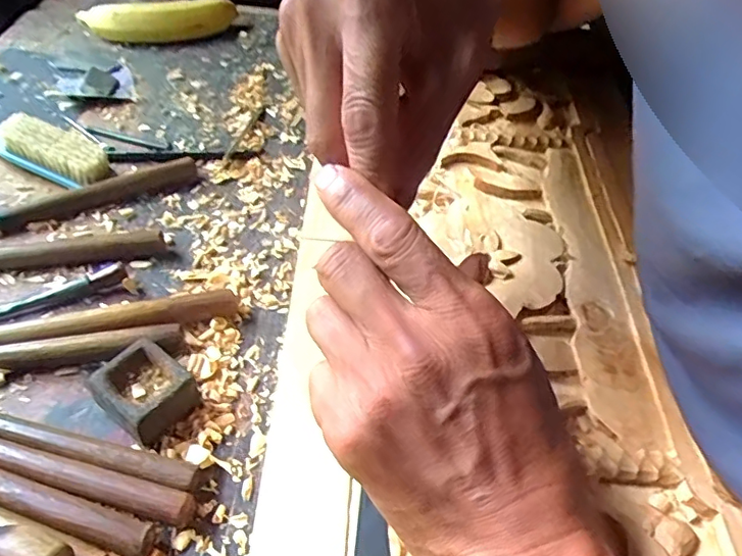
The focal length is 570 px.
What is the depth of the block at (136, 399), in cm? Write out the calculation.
Opposite edges: (111, 359), (174, 427)
Real span: about 5.5 cm
Span in pixels = sqrt((174 - 111)^2 + (427 - 359)^2) = 93 px
Distance from the camera = focal length * real span / span in pixels = 570 * 5.5 / 93 = 33.7 cm
